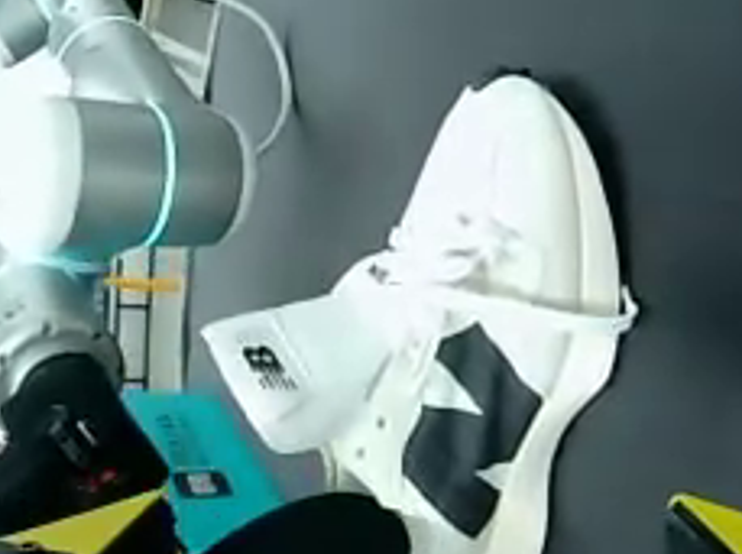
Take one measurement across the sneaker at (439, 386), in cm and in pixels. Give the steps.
Actual size ≈ 14.9 cm
Opposite edges: (324, 458), (622, 274)
Size in the image = √((622 − 324)² + (458 − 274)²) = 350 px
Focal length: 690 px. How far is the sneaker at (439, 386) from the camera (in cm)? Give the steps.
Depth = focal length × actual size ÷ size in the image = 690 × 14.9 ÷ 350 = 29.4 cm
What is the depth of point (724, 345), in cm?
24.7
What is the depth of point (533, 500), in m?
0.315
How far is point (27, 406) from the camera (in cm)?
31.3
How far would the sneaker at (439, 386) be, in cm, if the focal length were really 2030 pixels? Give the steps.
Depth = focal length × actual size ÷ size in the image = 2030 × 14.9 ÷ 350 = 86.4 cm
